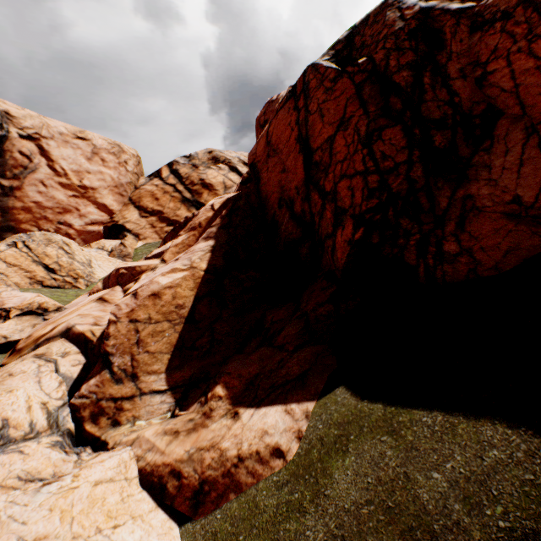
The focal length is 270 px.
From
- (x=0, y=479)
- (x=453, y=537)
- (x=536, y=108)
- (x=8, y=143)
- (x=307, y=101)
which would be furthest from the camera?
(x=8, y=143)

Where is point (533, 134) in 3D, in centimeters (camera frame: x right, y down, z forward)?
(840, -433, 863)

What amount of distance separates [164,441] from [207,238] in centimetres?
1016

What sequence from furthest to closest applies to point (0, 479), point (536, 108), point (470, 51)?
1. point (470, 51)
2. point (536, 108)
3. point (0, 479)

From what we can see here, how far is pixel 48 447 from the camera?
8523mm

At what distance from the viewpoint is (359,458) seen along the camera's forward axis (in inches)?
231

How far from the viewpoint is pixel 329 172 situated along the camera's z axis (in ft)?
38.3

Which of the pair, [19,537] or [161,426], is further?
[161,426]

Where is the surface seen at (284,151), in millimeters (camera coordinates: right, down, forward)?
(748, -6370, 14508)

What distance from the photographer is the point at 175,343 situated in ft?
37.1

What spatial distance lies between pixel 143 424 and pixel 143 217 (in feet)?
105

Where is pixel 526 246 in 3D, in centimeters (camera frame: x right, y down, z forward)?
(734, -69, 776)

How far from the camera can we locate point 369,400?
6.72 m

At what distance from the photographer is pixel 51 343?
1298cm

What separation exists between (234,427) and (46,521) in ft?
14.6

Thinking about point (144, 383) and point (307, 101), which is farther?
point (307, 101)

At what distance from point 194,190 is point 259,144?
23.8m

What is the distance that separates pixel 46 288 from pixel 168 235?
10309mm

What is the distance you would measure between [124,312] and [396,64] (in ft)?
48.4

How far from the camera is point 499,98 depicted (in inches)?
367

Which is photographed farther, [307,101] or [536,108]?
[307,101]

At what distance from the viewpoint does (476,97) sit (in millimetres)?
9781

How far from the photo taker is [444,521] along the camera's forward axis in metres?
4.51
